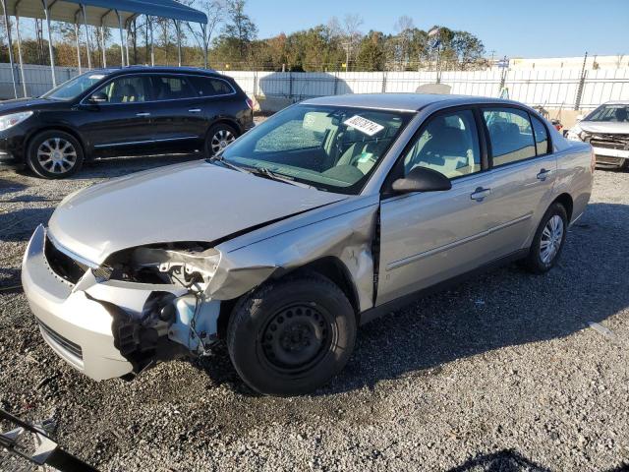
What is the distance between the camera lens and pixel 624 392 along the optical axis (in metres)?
3.03

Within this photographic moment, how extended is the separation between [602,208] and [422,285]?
17.9 ft

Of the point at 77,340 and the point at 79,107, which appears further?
the point at 79,107

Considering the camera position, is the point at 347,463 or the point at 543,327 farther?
the point at 543,327

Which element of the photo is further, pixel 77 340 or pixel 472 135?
pixel 472 135

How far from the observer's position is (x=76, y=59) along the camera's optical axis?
35.8 metres

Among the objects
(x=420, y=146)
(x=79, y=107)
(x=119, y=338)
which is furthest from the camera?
(x=79, y=107)

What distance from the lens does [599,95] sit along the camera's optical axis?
56.5ft

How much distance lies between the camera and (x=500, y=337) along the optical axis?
11.8 feet

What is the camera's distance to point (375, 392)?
2912 mm

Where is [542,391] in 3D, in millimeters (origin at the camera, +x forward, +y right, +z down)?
(3006, 1381, 946)

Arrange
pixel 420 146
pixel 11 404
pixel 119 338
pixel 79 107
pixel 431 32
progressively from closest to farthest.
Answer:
pixel 119 338, pixel 11 404, pixel 420 146, pixel 79 107, pixel 431 32

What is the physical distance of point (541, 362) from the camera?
131 inches

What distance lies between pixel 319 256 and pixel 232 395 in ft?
3.11

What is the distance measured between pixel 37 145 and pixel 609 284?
7855 mm

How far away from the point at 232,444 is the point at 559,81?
19.3 metres

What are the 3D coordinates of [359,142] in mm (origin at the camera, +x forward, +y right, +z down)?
(3453, 312, -655)

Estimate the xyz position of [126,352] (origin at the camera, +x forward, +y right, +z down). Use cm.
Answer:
(227, -86, 53)

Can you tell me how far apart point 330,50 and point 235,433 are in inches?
1895

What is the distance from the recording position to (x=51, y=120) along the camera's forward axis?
7637 mm

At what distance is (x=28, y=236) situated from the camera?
514 cm

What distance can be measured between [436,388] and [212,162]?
2.30 metres

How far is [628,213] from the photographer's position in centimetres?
720
